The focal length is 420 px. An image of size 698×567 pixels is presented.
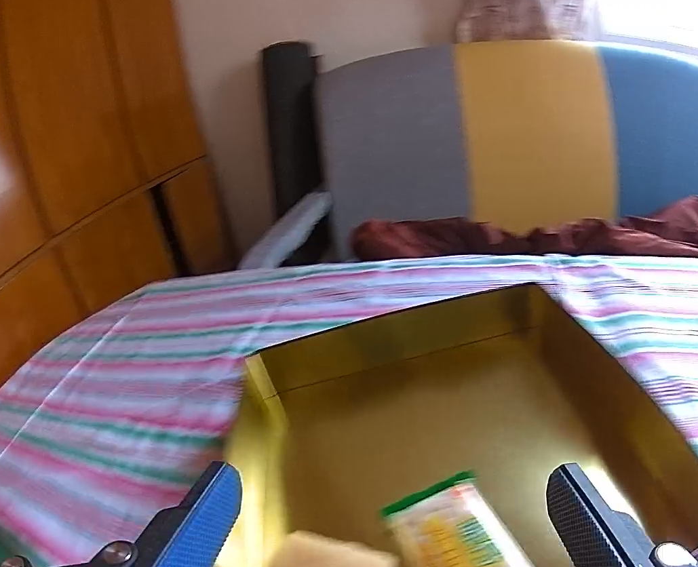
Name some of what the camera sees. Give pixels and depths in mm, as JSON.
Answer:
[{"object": "green-edged snack packet", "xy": [467, 559], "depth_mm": 169}, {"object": "chair", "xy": [532, 132], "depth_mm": 899}, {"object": "gold box", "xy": [633, 376], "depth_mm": 220}]

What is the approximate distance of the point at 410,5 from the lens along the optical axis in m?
1.058

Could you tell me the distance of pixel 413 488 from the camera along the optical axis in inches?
9.85

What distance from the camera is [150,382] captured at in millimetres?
450

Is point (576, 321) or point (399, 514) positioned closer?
point (399, 514)

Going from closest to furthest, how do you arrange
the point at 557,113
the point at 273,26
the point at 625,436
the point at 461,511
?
the point at 461,511 < the point at 625,436 < the point at 557,113 < the point at 273,26

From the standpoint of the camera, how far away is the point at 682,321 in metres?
0.330

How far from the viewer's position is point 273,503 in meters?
0.263

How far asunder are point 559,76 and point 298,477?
3.387ft

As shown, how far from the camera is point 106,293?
92.0 cm

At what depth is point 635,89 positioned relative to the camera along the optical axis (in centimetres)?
78.9

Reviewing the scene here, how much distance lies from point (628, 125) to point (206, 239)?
128.6 centimetres

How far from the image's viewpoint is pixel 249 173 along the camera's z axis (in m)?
1.429

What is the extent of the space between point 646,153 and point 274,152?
39.95 inches

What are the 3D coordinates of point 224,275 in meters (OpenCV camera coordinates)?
(-0.210, -0.018, 0.683)

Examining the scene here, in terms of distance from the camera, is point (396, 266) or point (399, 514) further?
point (396, 266)

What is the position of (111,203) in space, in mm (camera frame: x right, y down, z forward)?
(-622, -229, 955)

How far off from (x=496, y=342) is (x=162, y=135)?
1.193 metres
